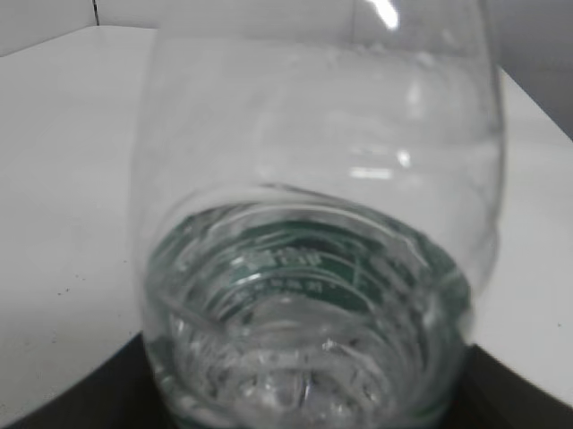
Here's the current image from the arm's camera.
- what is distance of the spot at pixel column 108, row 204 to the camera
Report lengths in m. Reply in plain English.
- Close to 0.26 metres.
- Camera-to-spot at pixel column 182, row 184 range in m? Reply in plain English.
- 0.29 metres or so.
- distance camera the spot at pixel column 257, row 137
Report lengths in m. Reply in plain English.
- 0.35 metres or so.
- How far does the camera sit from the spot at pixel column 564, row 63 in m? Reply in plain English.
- The camera is 0.57 metres from the spot at pixel column 564, row 63.
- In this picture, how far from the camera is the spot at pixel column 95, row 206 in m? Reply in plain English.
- Maybe 0.26 metres.
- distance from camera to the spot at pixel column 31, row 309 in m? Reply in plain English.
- Roughly 0.19 metres from the viewpoint.
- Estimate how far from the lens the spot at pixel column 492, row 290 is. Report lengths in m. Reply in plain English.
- The spot at pixel column 492, row 290 sits about 0.22 metres away.
